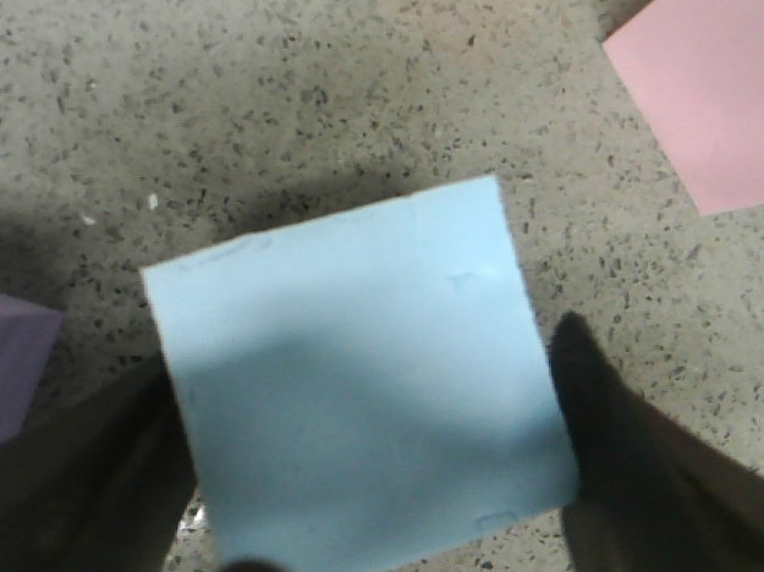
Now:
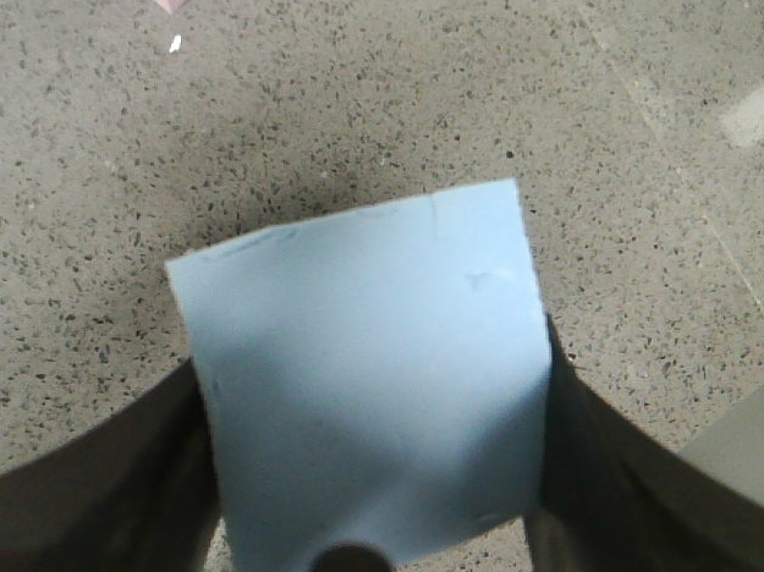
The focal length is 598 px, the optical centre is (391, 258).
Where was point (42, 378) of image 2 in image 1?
out of view
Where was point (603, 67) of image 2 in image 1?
out of view
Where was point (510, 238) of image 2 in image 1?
moved
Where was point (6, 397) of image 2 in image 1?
out of view
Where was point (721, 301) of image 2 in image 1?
out of view
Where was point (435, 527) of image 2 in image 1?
moved
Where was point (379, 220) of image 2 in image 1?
moved
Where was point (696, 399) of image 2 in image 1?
out of view
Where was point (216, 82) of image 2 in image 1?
[726, 314]
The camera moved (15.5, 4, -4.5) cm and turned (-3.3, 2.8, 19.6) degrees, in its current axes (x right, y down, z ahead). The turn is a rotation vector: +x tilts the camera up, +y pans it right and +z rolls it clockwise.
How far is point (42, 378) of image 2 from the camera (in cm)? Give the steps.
In image 1: out of view, so can't triangulate
Estimated depth ≈ 20.8 cm
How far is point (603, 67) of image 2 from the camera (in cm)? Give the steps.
In image 1: out of view, so can't triangulate
Estimated depth ≈ 26.0 cm
